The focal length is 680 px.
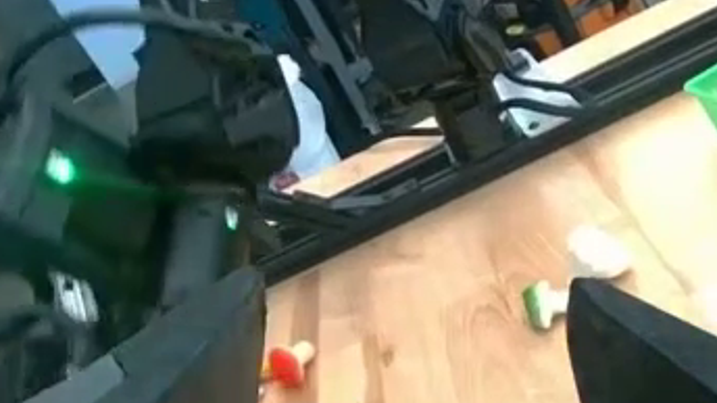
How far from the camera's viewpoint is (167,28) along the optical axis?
1.027 feet

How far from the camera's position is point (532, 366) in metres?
0.387

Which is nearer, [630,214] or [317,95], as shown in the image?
[630,214]

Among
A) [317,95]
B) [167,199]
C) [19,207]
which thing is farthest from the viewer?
[317,95]

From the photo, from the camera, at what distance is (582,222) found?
470 millimetres

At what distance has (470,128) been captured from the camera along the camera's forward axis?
568 mm

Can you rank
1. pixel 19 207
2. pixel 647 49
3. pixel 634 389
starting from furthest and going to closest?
pixel 647 49 > pixel 19 207 > pixel 634 389

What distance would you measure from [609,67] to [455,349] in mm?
307

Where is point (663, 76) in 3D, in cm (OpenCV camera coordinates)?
(24.7, -10.1, 54.4)

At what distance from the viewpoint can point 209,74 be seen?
31.2 centimetres

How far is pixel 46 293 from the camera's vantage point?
0.808 ft

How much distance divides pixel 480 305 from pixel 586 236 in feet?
0.281

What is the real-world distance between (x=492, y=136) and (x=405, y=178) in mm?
93

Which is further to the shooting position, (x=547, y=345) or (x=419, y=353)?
(x=419, y=353)

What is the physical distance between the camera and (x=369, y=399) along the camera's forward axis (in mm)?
430

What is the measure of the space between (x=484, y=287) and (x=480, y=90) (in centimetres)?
17.9

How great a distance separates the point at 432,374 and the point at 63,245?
0.819 feet

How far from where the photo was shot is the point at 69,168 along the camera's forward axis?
0.251m

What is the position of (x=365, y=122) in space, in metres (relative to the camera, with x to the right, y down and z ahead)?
(0.029, -0.313, 2.669)

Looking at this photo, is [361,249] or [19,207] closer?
[19,207]

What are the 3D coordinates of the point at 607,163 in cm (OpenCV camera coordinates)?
(18.8, -2.8, 51.0)

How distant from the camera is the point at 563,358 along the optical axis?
0.380 metres

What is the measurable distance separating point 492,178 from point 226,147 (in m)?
0.322
